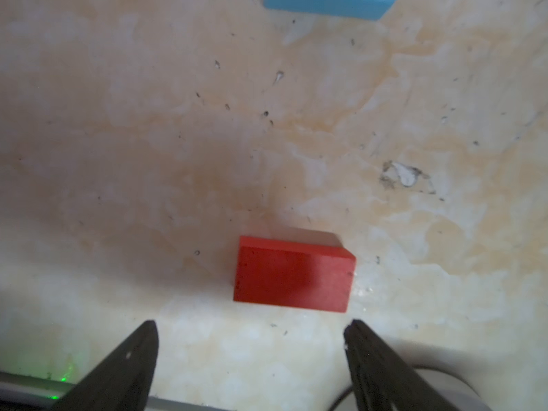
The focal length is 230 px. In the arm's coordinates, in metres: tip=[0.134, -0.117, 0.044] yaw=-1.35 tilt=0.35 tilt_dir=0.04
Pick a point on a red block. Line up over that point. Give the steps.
Red block: pixel (289, 274)
Where the gripper would land: (248, 302)
Gap right in the picture ≈ 0.020 m
Gap up in the picture ≈ 0.013 m
Picture right, in the arm's axes = (cos(yaw), sin(yaw)) = (cos(-1.35), sin(-1.35)) = (0.219, -0.976)
Picture up, in the arm's axes = (-sin(yaw), cos(yaw)) = (0.976, 0.219)
Move = gap right × picture right + gap up × picture up = 0.020 × (0.219, -0.976) + 0.013 × (0.976, 0.219) = (0.017, -0.017) m
New position = tip + move = (0.134, -0.117) + (0.017, -0.017) = (0.151, -0.134) m
Distance to move = √(0.017² + (-0.017)²) = 0.024 m
Lined up already (within 0.02 m)? 0.024 ≥ 0.02, so no
